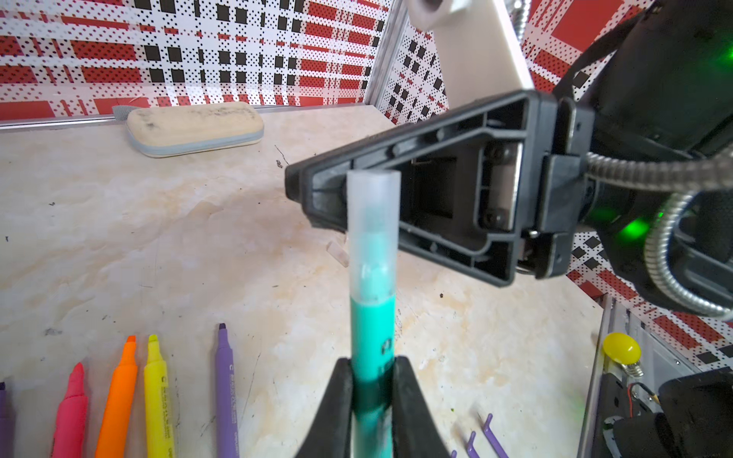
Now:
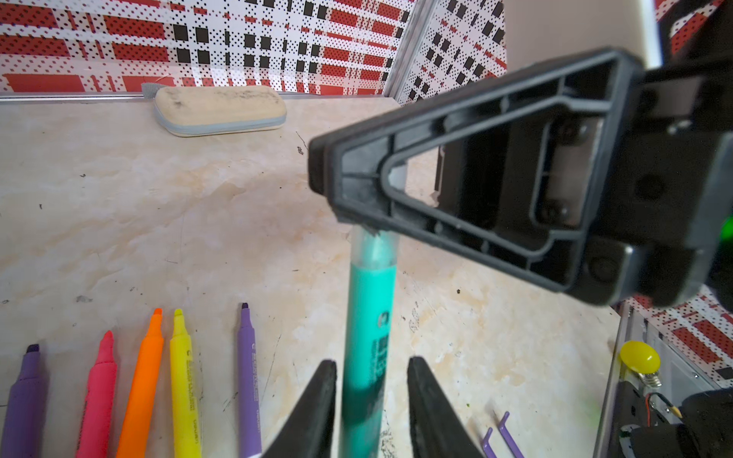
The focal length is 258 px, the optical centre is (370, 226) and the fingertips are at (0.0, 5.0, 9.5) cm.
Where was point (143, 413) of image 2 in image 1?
[115, 446]
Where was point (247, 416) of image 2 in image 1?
[224, 439]
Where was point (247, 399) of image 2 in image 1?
[225, 422]
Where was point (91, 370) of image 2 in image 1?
[60, 405]
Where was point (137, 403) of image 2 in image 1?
[109, 435]
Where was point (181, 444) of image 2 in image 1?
out of view
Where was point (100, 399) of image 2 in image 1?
[70, 435]
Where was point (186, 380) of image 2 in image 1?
[161, 408]
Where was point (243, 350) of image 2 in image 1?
[220, 371]
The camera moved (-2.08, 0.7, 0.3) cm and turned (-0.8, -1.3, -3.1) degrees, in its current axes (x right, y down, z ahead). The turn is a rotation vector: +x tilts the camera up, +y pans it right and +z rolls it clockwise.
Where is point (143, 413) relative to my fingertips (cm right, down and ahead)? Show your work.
In image 1: (115, 446)
Lens distortion: small
Without the rotation = (115, 446) rotated by (0.8, 1.3, 3.1) degrees = (118, 422)
Parallax in x = 118 − 143 = -25 px
Pixels from centre = 118 − 370 = -252 px
Depth = (focal length × move right − pixels from centre × move ahead) ÷ parallax = (258 × (-2.08) − (-252) × 0.3) ÷ (-25) = (-536.64 − (-75.6)) ÷ (-25) = -461.04 ÷ (-25) = 18.4 cm
Right of the camera ≈ -16.3 cm
Down from the camera ≈ 12.6 cm
Offset = (right, down, depth) − fingertips = (-16.3, 12.6, 18.4) − (0.0, 5.0, 9.5) = (-16.3, 7.6, 8.9) cm
Would the fingertips close on that exact spot? no
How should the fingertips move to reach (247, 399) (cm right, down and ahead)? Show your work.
In image 1: (225, 422)
Lens distortion: small
Without the rotation = (225, 422) rotated by (0.8, 1.3, 3.1) degrees = (224, 406)
Parallax in x = 224 − 247 = -23 px
Pixels from centre = 224 − 370 = -146 px
Depth = (focal length × move right − pixels from centre × move ahead) ÷ parallax = (258 × (-2.08) − (-146) × 0.3) ÷ (-23) = (-536.64 − (-43.8)) ÷ (-23) = -492.84 ÷ (-23) = 21.4 cm
Right of the camera ≈ -10.2 cm
Down from the camera ≈ 13.5 cm
Offset = (right, down, depth) − fingertips = (-10.2, 13.5, 21.4) − (0.0, 5.0, 9.5) = (-10.2, 8.5, 11.9) cm
Would the fingertips close on that exact spot? no
